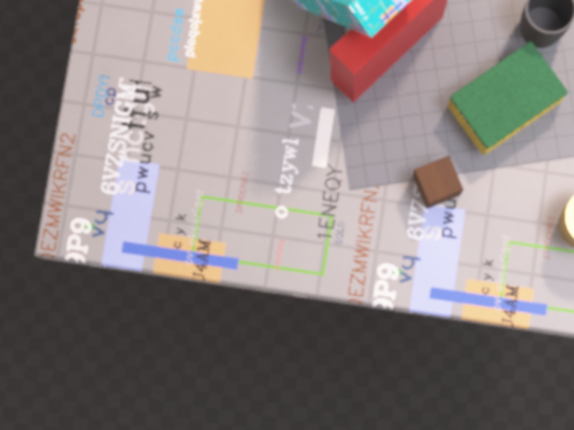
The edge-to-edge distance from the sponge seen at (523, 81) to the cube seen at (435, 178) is 3.3 centimetres.
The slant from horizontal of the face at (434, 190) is 1°.
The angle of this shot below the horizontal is 81°.
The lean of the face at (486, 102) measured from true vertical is 90°.
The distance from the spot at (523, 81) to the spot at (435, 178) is 12.6 centimetres.
